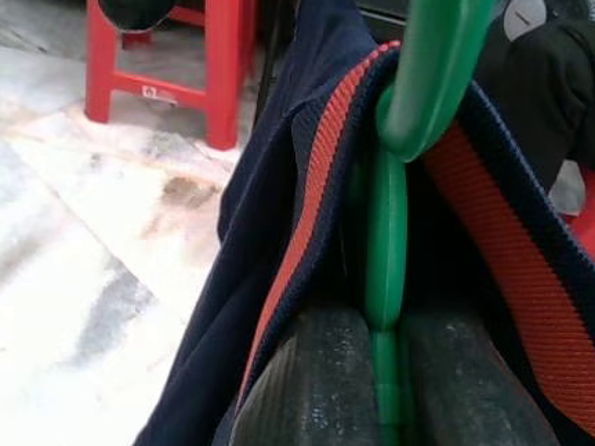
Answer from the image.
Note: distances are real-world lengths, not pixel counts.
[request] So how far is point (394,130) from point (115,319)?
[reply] 95.9 cm
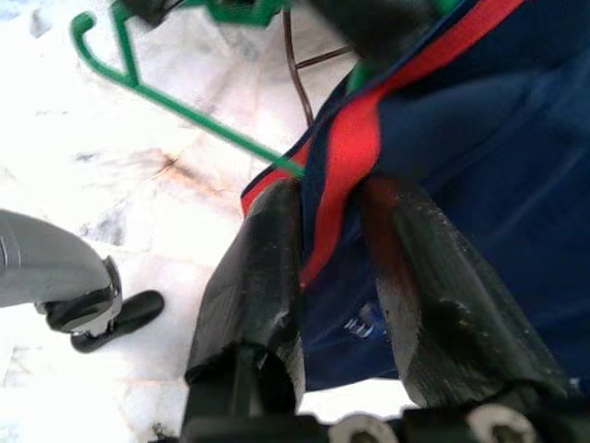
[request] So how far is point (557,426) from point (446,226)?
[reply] 3.4 cm
